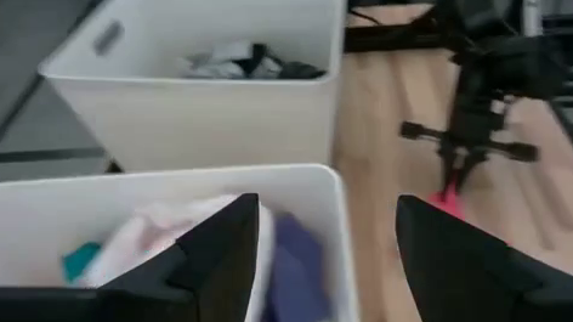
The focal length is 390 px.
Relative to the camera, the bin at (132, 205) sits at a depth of 38.0 cm.
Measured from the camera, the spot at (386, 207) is 60.9 cm away.
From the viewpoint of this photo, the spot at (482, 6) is 48.4 cm away.
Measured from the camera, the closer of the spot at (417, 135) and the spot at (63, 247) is the spot at (63, 247).
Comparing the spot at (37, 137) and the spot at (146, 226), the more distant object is the spot at (37, 137).
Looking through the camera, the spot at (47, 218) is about 38.9 cm away.
